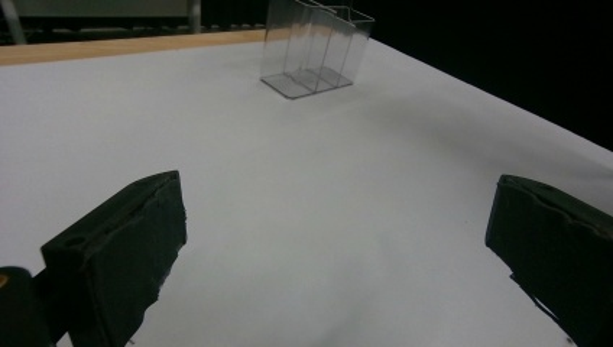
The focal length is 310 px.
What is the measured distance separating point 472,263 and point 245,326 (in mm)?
167

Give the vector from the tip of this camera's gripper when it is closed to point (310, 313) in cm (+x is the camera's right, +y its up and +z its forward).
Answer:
(-0.8, -6.9, 5.9)

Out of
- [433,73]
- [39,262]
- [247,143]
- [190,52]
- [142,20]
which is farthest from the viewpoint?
[142,20]

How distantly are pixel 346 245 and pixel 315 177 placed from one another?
0.07 m

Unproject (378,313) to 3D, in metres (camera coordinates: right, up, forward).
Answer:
(0.042, -0.081, 0.182)

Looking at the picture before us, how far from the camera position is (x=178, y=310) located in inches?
6.23

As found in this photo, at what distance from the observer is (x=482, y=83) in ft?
2.00

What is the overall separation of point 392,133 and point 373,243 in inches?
6.65

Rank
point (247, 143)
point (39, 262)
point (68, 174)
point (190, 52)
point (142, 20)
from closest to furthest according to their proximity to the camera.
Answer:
1. point (39, 262)
2. point (68, 174)
3. point (247, 143)
4. point (190, 52)
5. point (142, 20)

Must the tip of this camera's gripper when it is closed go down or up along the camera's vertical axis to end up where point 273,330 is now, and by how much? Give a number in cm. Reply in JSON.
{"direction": "down", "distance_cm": 7.3}

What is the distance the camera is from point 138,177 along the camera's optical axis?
8.68 inches

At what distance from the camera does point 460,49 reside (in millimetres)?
637

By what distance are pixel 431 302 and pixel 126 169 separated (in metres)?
0.23

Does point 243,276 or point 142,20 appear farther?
point 142,20

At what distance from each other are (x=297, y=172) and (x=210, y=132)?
87mm

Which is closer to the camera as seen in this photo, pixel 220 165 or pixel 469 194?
pixel 220 165

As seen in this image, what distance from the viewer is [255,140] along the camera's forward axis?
284 mm

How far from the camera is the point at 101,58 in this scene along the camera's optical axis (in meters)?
0.34

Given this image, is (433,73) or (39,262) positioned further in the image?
(433,73)

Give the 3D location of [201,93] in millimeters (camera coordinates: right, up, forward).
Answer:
(-110, 85, 329)

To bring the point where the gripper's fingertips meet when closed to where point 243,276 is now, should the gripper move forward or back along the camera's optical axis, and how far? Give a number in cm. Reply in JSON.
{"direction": "forward", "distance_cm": 6.7}

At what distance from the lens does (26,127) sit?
234mm

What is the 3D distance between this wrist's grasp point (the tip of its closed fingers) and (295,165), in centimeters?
15.8

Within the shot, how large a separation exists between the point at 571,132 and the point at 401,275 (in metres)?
0.53

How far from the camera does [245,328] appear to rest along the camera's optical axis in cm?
15.8

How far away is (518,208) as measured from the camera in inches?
3.05

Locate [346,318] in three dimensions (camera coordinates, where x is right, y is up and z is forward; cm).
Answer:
(2.2, -8.1, 17.4)
